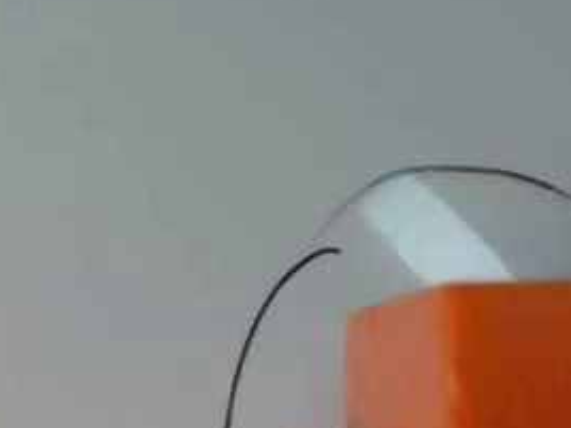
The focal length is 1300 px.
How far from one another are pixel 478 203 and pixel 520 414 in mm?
250

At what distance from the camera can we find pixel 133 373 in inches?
12.43

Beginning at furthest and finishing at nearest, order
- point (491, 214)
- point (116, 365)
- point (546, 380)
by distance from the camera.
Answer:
point (491, 214), point (116, 365), point (546, 380)

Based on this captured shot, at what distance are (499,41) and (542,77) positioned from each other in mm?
14

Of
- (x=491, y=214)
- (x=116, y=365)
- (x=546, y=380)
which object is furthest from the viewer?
(x=491, y=214)

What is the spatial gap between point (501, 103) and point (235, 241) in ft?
0.258

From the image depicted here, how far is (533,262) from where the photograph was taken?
33.4 centimetres

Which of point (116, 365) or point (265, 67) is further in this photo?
point (265, 67)

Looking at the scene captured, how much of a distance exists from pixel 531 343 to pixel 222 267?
0.237 m

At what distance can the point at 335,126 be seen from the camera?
0.337 metres

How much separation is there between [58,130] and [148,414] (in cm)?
7.5

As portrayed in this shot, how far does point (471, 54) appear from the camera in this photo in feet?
1.138

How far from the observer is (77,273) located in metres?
0.320

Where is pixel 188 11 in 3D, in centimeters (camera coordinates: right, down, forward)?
(-2.5, -5.3, 34.1)

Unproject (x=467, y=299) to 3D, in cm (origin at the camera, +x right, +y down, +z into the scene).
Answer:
(1.2, 0.6, 9.1)

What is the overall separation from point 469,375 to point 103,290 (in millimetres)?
237

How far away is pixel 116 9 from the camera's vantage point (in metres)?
0.339

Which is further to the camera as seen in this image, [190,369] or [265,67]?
[265,67]

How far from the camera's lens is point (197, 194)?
329 millimetres

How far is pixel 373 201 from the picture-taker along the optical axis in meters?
0.333

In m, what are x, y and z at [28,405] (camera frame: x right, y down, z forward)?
(-0.061, 0.046, 0.311)

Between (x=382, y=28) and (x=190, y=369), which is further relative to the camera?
(x=382, y=28)

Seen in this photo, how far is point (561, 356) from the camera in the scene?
0.090 m
